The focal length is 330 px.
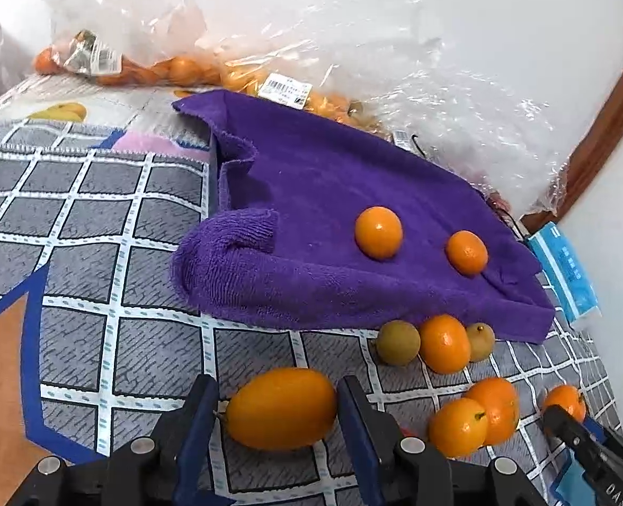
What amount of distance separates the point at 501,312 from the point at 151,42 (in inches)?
14.42

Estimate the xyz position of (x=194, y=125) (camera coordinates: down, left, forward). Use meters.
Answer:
(-0.117, 0.100, 0.261)

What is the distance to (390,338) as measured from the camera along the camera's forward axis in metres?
0.162

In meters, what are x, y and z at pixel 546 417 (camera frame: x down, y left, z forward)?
(0.119, -0.195, 0.185)

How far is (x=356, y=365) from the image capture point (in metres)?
0.156

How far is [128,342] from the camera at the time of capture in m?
0.111

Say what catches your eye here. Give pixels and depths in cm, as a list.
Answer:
- grey checked cover (97,230): 14.1 cm
- purple towel (325,187): 26.3 cm
- oval orange fruit (281,408): 9.9 cm

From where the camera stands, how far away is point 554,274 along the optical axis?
39.5 centimetres

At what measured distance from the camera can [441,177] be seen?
0.373 m

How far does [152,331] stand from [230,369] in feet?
0.120

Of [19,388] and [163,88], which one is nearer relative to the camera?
[19,388]

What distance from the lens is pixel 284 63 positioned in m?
0.356

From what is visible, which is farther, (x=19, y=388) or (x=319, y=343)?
(x=319, y=343)

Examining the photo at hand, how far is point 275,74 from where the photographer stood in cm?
35.4

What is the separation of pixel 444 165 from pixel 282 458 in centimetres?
42.4

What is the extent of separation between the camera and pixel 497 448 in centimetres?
15.7

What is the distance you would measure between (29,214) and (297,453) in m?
0.182

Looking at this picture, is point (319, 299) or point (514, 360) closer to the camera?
point (319, 299)
